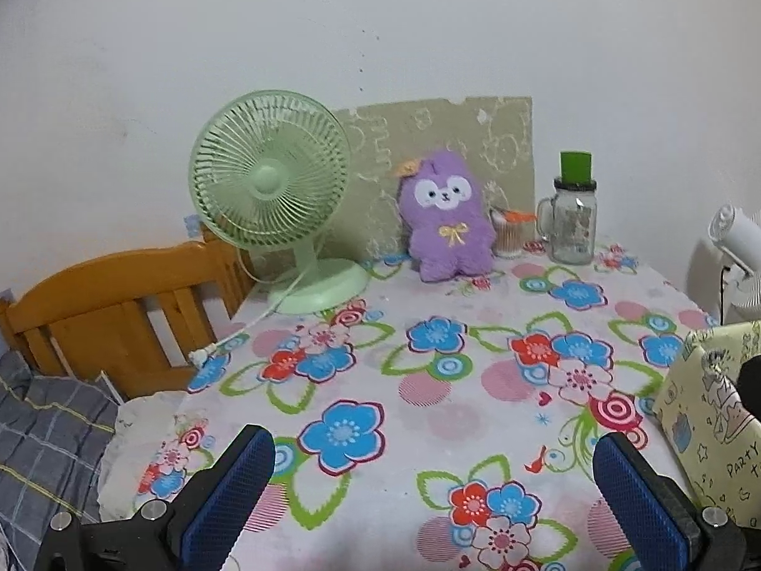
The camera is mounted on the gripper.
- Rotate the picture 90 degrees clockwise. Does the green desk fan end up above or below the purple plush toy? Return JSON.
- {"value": "above"}
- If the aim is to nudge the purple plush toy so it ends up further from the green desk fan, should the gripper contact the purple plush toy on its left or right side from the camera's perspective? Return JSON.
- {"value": "left"}
